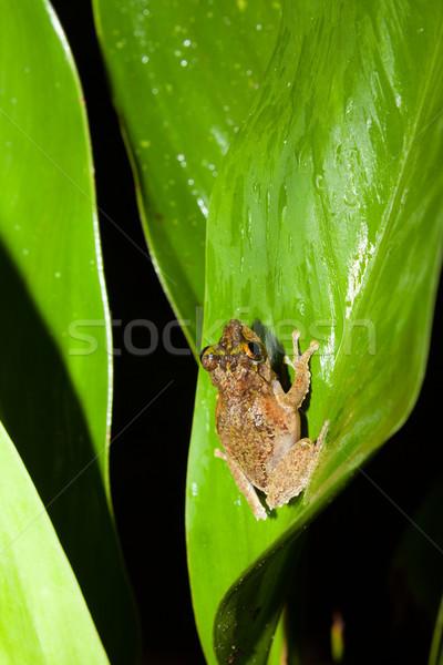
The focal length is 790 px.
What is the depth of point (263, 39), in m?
0.144
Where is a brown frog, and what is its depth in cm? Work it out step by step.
Location: (260, 417)
Opposite edges: (236, 319), (282, 503)
Size in pixels = sqrt((282 - 236)**2 + (503 - 319)**2) = 190 px
Real size ~ 3.2 cm
Depth = focal length * real size / size in pixels = 790 * 3.2 / 190 = 13.3 cm
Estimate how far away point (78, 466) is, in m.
0.139
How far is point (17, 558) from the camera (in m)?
0.102
